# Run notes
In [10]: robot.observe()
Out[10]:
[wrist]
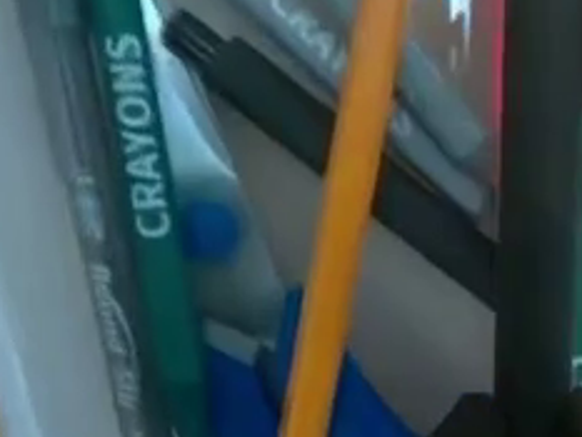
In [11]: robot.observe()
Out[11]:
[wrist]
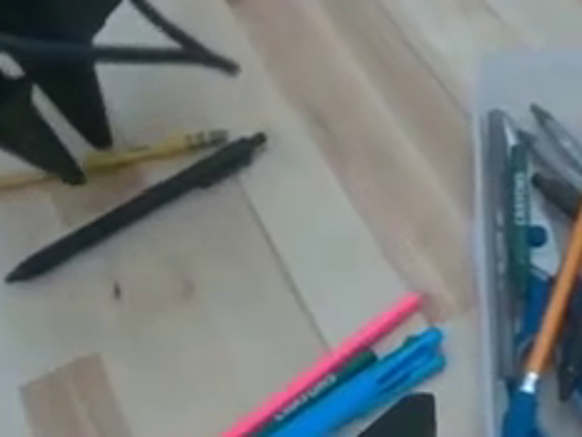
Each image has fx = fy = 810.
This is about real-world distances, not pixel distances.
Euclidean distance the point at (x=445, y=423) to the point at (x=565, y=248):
10 cm
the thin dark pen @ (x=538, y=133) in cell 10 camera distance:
10 cm
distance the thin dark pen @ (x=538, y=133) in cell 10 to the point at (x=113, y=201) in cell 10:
7 cm
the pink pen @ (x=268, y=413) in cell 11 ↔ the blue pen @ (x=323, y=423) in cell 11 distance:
3 cm
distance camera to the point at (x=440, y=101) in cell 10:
14 cm
